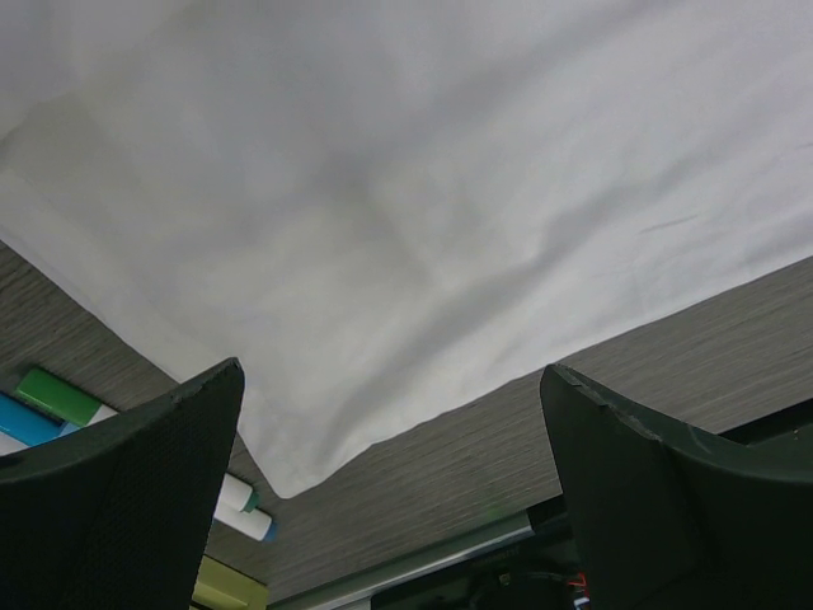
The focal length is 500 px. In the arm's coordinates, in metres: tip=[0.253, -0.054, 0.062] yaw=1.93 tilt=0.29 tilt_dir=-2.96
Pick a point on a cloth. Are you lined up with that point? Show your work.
Cloth: at (396, 203)
Spot straight below the gripper: (390, 280)
Offset right in the image ≈ 0.003 m
Offset up in the image ≈ 0.031 m
Image right, in the arm's axes = (cos(yaw), sin(yaw)) = (cos(1.93), sin(1.93)) = (-0.352, 0.936)
Image up, in the arm's axes = (-sin(yaw), cos(yaw)) = (-0.936, -0.352)
Move = offset right · image right + offset up · image up = 0.003 · (-0.352, 0.936) + 0.031 · (-0.936, -0.352) = (-0.030, -0.008) m
Target = tip + move = (0.253, -0.054) + (-0.030, -0.008) = (0.223, -0.062) m
Length of the move = √((-0.030)² + (-0.008)²) = 0.031 m
Lined up (within 0.02 m)? 0.031 ≥ 0.02, so no
